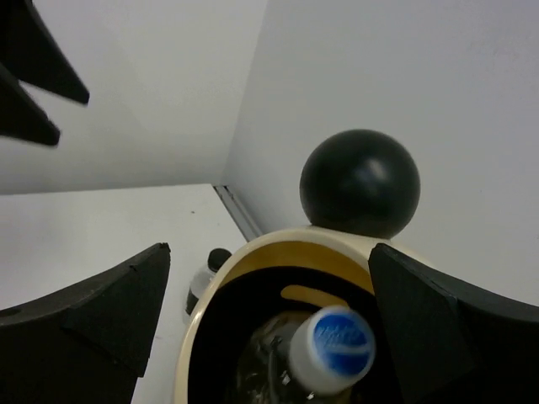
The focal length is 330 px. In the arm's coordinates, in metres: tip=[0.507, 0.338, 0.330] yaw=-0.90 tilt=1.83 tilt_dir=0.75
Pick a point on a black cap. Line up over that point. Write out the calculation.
Black cap: pixel (217, 257)
Spot straight below the gripper: (214, 387)
Offset right in the picture ≈ -0.008 m
Offset up in the picture ≈ 0.205 m
Picture right, in the arm's axes = (cos(yaw), sin(yaw)) = (cos(-0.90), sin(-0.90)) = (0.622, -0.783)
Picture up, in the arm's axes = (-sin(yaw), cos(yaw)) = (0.783, 0.622)
Move = offset right × picture right + offset up × picture up = -0.008 × (0.622, -0.783) + 0.205 × (0.783, 0.622) = (0.156, 0.134) m
New position = tip + move = (0.507, 0.338) + (0.156, 0.134) = (0.663, 0.472) m
Distance to move = √(0.156² + 0.134²) = 0.206 m
Already lined up (within 0.02 m)? 0.206 ≥ 0.02, so no
